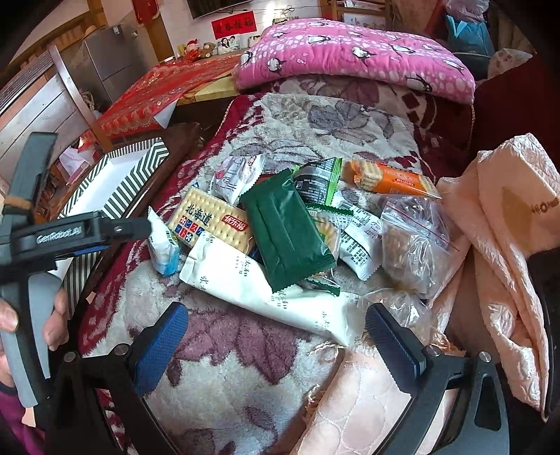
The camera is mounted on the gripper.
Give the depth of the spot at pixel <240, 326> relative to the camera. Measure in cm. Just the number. 17.1
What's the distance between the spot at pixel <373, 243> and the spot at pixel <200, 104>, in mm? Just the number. 659
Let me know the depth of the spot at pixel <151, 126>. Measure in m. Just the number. 0.662
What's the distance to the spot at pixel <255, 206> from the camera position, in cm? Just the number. 18.1
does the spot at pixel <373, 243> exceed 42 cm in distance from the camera No.
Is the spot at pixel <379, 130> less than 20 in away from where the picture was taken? Yes.
